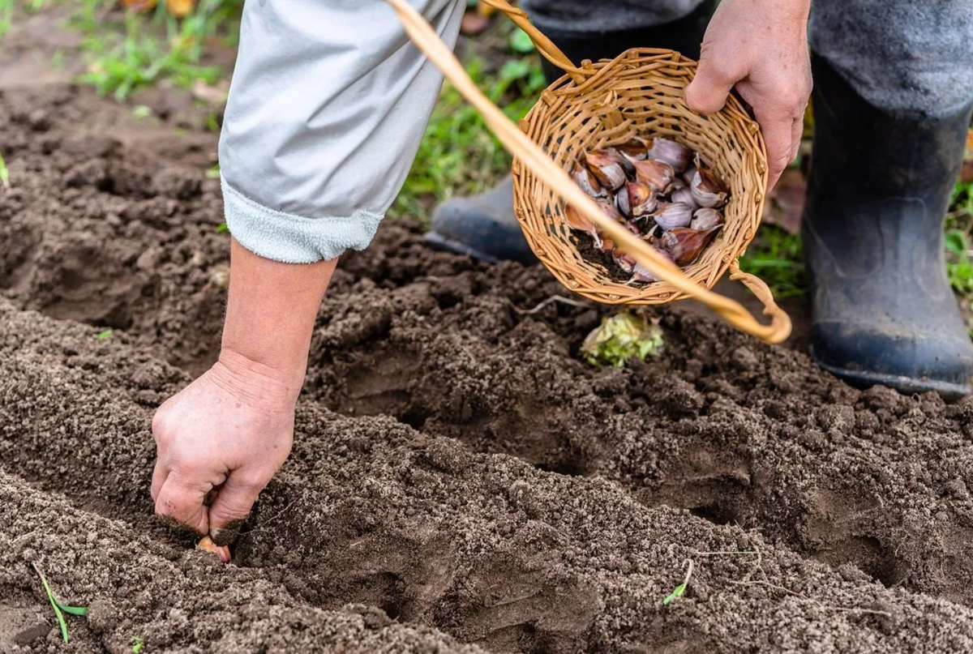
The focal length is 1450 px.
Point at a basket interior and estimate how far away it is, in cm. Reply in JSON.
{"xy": [617, 121], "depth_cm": 106.8}
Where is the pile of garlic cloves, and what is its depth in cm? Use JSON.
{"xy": [652, 200], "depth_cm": 104.5}
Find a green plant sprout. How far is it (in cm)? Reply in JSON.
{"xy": [622, 340], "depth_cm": 110.4}
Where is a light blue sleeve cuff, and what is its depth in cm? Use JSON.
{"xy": [293, 230], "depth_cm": 86.6}
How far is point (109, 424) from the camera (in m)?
1.027
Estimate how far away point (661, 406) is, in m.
1.070
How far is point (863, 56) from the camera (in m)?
1.087
